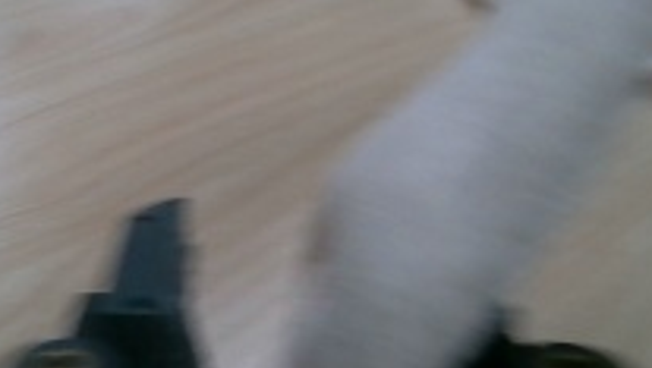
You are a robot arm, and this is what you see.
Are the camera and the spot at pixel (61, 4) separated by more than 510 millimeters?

No

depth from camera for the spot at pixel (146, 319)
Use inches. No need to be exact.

3 inches

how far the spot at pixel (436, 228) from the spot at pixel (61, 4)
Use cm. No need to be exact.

21 centimeters

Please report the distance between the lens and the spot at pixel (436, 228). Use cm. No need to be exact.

8 centimeters

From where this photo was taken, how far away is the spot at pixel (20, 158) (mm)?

179 millimeters

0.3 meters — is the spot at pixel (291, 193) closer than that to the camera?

Yes

